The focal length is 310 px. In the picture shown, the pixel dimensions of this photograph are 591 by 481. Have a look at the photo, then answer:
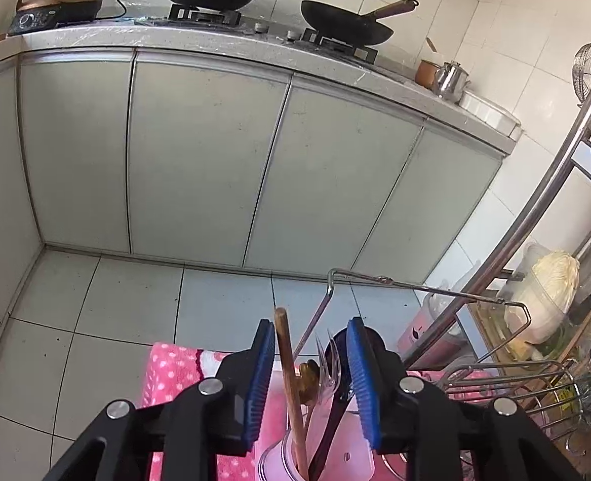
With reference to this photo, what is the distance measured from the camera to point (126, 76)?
1.988ft

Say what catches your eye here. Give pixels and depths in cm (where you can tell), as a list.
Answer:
- black spoon (339, 393): 16.1 cm
- clear fork (326, 362)
- wooden chopstick (289, 377)

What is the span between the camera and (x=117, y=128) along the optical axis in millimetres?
690

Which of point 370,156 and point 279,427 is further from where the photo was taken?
point 370,156

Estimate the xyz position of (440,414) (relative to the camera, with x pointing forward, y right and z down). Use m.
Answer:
(0.062, 0.035, 0.043)

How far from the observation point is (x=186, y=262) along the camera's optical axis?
1039mm

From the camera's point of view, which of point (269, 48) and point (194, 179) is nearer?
point (269, 48)

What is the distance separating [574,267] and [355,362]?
1.965 ft

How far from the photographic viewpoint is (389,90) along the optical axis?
71.6cm

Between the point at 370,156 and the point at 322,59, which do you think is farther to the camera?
the point at 370,156

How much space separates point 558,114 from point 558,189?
22.30 inches

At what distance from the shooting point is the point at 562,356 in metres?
0.40

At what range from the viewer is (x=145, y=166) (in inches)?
30.62

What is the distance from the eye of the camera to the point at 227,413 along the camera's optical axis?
7.1cm

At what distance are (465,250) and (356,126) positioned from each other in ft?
2.13

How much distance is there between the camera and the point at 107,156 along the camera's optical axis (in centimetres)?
73.4

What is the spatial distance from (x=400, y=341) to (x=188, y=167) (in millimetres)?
924

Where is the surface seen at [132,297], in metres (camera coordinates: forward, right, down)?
(0.914, -0.538, 0.183)
